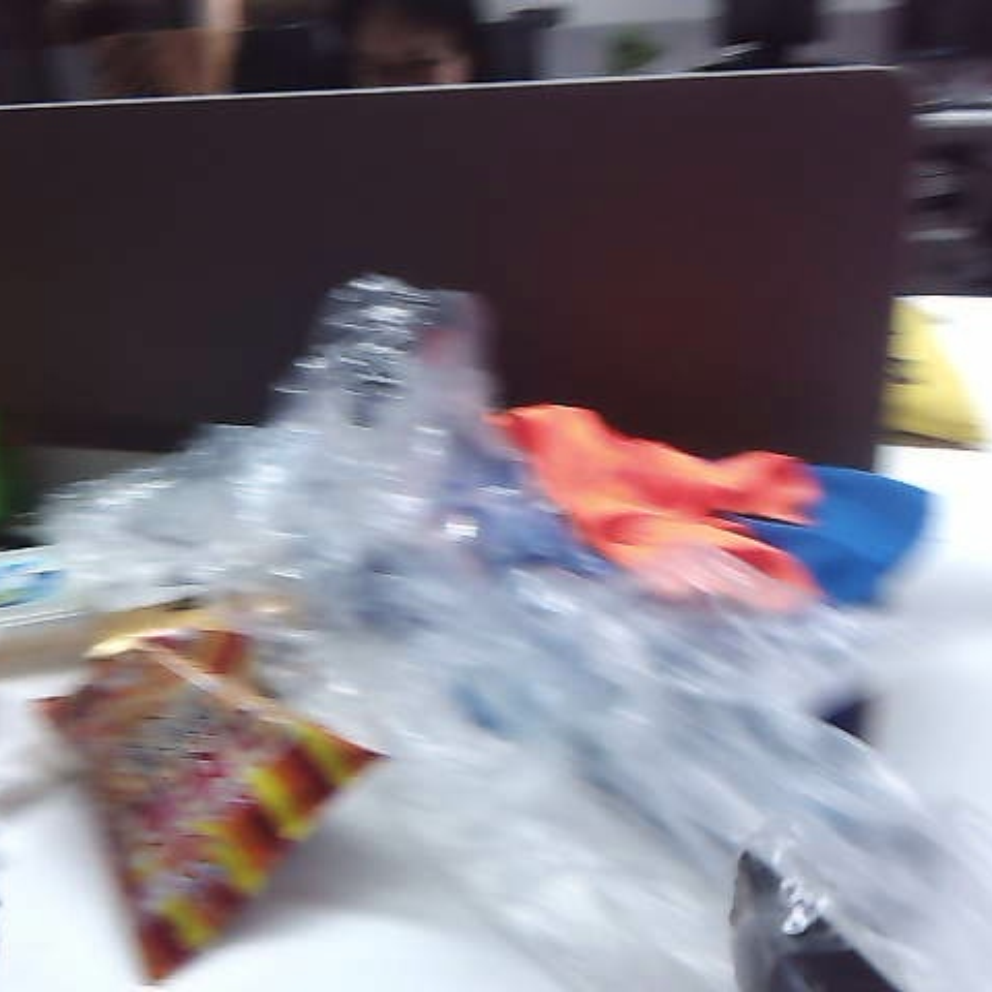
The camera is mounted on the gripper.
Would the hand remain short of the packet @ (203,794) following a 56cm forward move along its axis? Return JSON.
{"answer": false}

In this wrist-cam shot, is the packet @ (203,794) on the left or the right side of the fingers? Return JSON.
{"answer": "left"}

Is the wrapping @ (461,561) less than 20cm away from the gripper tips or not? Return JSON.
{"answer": false}

